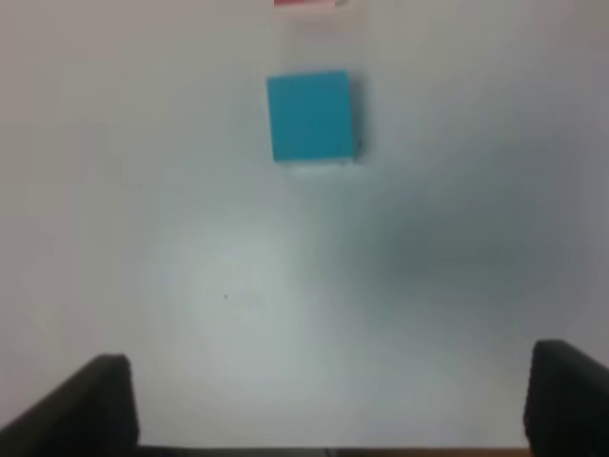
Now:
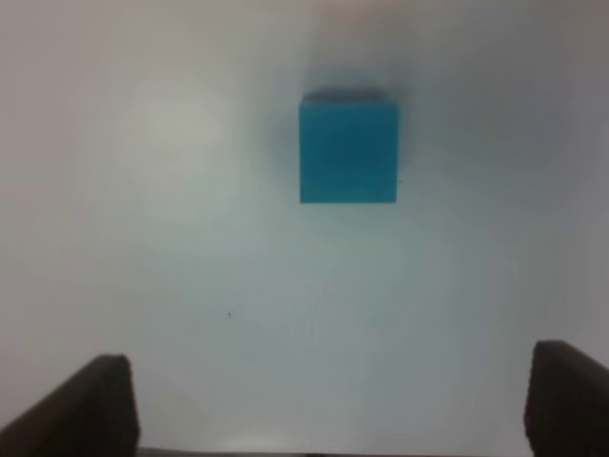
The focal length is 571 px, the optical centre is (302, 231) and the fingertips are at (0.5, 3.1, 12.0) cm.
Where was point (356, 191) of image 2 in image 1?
[318, 148]
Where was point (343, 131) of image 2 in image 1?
[304, 97]
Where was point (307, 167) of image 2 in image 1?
[276, 129]
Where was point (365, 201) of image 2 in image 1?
[327, 156]
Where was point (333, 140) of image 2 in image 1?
[296, 105]
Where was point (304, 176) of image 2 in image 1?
[274, 138]
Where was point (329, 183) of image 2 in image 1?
[295, 142]
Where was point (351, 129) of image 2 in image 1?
[310, 95]
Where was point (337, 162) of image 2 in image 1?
[300, 123]
